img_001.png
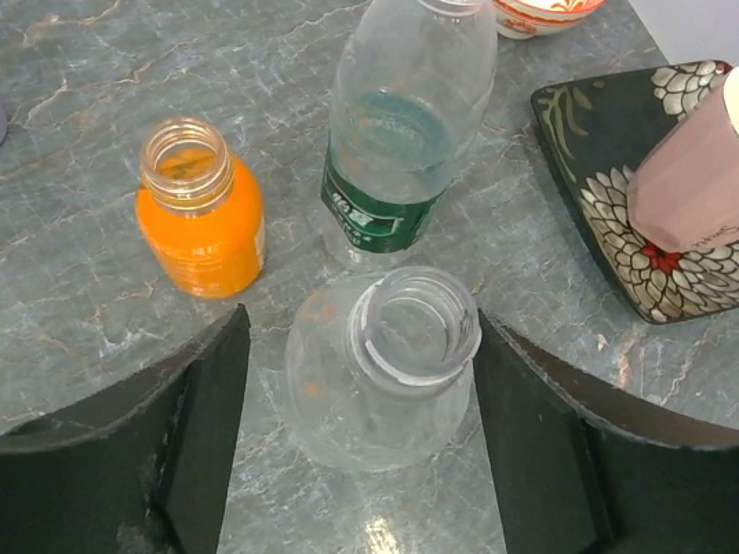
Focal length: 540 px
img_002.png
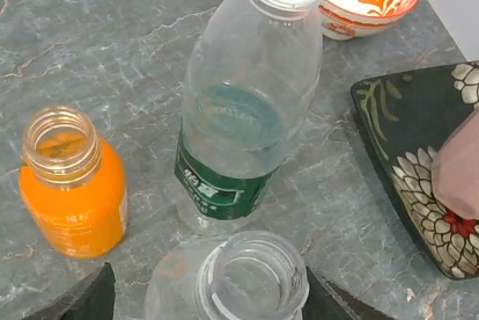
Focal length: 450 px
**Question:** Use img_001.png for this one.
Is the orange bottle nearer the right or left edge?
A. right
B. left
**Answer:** B. left

